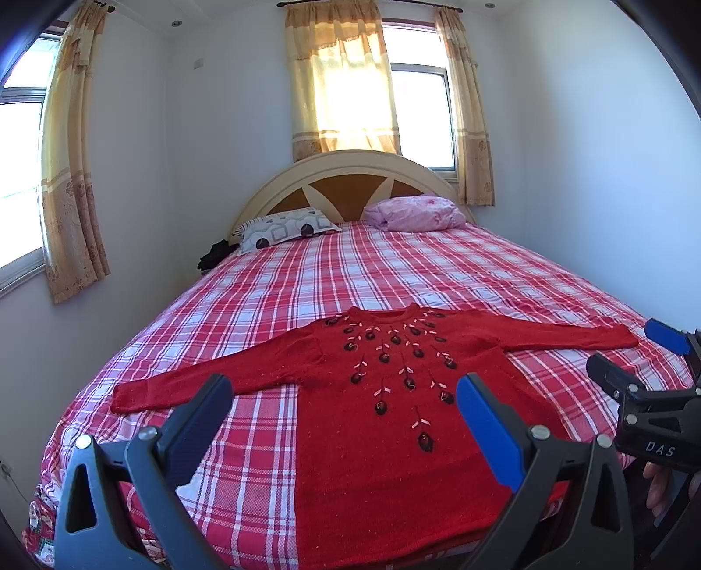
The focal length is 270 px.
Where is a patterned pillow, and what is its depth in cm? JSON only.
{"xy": [285, 228], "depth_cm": 149.8}
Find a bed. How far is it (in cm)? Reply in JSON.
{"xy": [394, 281], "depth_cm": 82.8}
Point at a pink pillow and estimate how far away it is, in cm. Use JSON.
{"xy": [416, 213], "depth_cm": 149.0}
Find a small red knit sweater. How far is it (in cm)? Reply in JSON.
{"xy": [386, 421], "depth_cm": 34.3}
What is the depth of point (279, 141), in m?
1.742
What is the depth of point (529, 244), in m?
1.940
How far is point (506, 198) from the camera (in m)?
1.879
